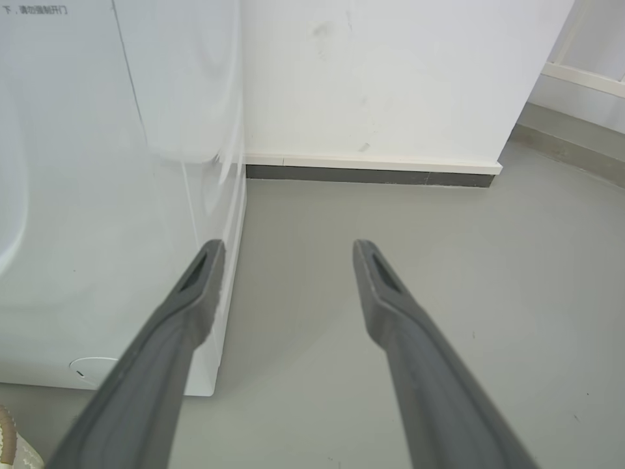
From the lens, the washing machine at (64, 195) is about 7.6 inches away.
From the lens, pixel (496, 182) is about 38.6 inches away.
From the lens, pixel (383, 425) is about 18.1 inches away.
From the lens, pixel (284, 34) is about 26.0 inches away.
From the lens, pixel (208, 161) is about 13.5 inches away.
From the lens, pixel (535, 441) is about 18.3 inches away.
